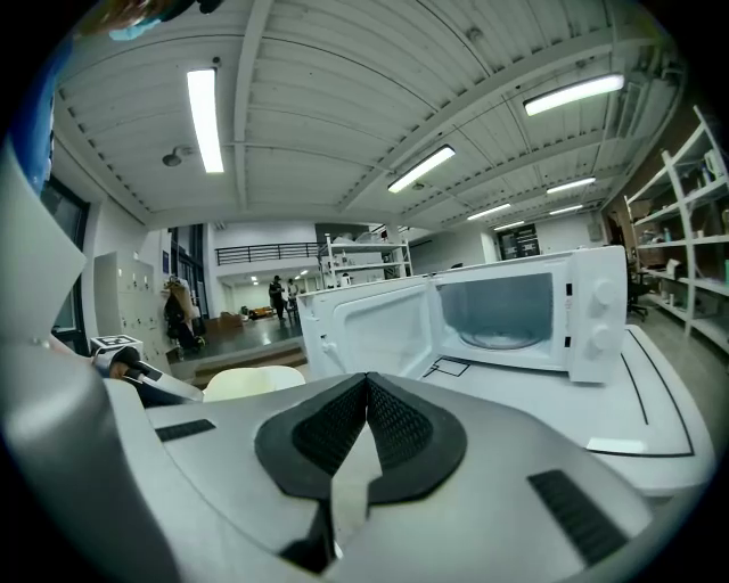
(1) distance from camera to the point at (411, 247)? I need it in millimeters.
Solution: Depth: 5264 mm.
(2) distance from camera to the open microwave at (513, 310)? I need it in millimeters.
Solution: Depth: 478 mm.
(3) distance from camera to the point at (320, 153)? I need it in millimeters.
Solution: Depth: 1879 mm.
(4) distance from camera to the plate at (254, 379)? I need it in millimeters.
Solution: Depth: 149 mm.
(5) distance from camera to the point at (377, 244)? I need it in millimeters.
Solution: Depth: 3436 mm.
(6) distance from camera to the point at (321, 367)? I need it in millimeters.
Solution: Depth: 215 mm.
